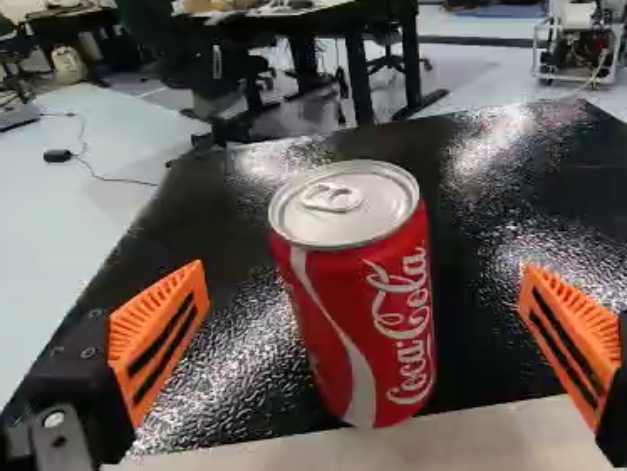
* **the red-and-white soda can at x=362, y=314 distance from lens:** 139 millimeters
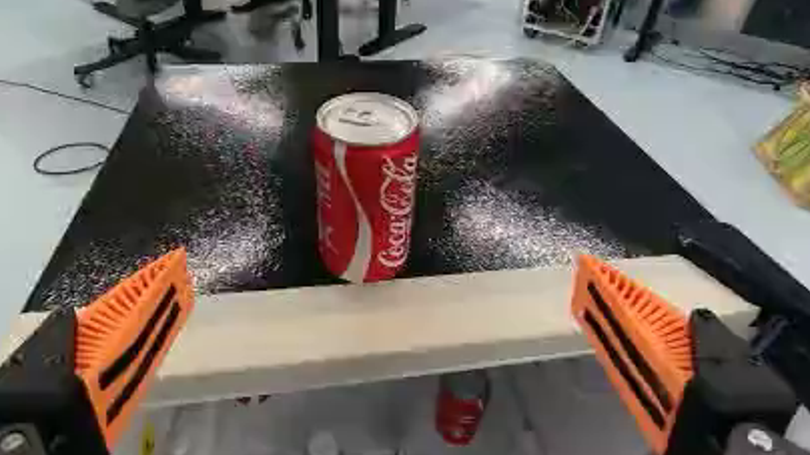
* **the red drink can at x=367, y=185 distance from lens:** 253 millimeters
